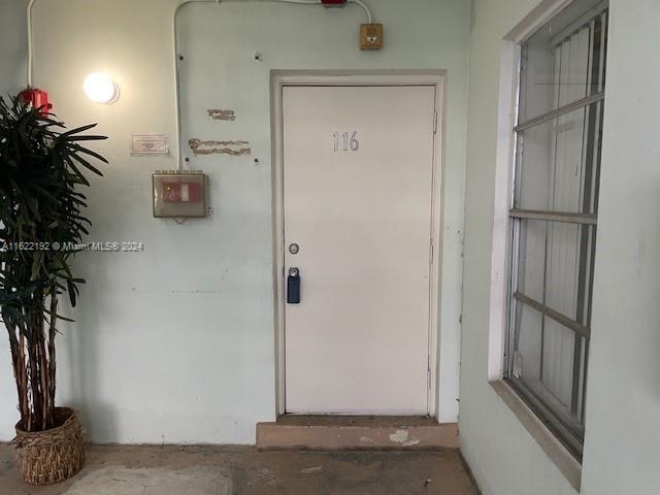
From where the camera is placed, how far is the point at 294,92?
220 cm

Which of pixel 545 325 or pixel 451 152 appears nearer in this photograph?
pixel 545 325

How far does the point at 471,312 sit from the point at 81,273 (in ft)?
6.66

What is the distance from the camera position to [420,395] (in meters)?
2.36

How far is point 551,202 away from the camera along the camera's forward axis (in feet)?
5.03

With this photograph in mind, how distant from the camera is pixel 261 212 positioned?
7.14 ft

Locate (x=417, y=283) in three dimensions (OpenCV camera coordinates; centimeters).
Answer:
(48, 20, 229)

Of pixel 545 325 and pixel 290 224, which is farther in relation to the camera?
pixel 290 224

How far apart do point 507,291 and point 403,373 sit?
2.74 feet

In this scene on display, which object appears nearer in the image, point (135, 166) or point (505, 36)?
point (505, 36)

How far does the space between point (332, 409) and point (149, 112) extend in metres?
1.89

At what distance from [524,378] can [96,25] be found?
2.63 meters

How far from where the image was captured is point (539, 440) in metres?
1.39

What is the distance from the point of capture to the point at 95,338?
2234 millimetres

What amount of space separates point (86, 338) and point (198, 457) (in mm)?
876

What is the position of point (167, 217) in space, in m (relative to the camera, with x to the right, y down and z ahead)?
(-0.83, -0.16, 2.12)

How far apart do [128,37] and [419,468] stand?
8.64 ft

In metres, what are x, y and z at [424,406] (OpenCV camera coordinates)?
(0.54, 0.91, 2.37)

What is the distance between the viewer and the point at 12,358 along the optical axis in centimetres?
193

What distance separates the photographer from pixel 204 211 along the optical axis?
2107 millimetres

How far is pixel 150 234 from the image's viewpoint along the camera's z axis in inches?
86.0
